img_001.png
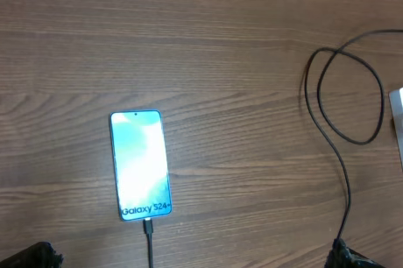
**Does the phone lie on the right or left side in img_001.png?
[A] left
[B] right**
[A]

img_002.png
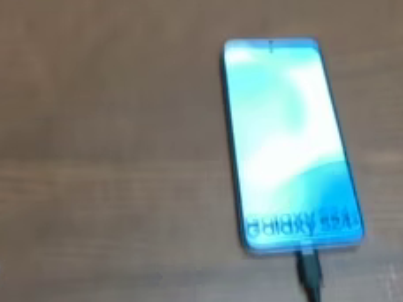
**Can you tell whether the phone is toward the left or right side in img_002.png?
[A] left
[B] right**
[B]

